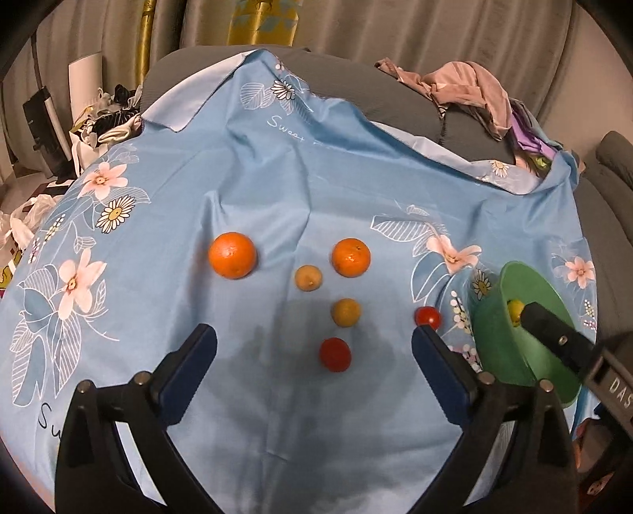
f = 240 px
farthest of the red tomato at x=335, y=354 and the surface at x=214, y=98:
surface at x=214, y=98
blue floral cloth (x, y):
x=276, y=189
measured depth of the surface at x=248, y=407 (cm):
15.8
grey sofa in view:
True.
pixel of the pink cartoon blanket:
No pink cartoon blanket in view.
